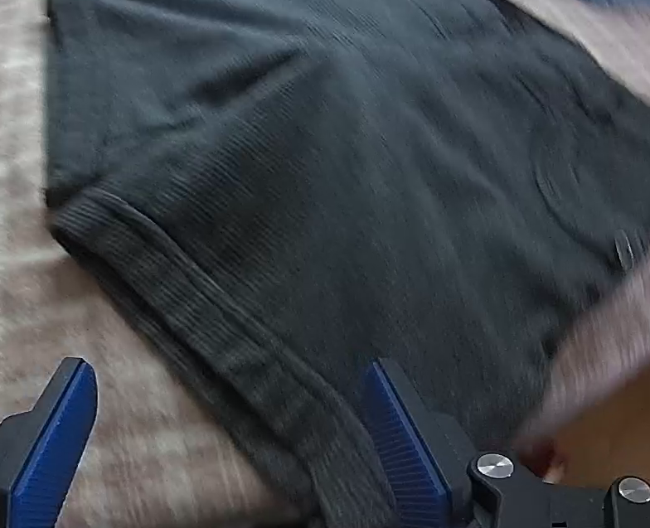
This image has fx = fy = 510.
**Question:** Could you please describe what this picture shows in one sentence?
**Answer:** A dark, ribbed-looking garment lies on a light, patterned fabric surface, with the blue-padded fingers of a gripper at the bottom of the view.

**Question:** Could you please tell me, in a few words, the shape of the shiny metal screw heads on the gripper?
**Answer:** Round, like small discs

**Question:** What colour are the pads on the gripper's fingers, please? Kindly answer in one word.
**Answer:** Blue

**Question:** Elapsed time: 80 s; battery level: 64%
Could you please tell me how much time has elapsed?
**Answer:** The elapsed time is 80 s.

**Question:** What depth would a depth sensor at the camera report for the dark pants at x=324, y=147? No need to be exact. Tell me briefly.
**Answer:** 264 mm, roughly.

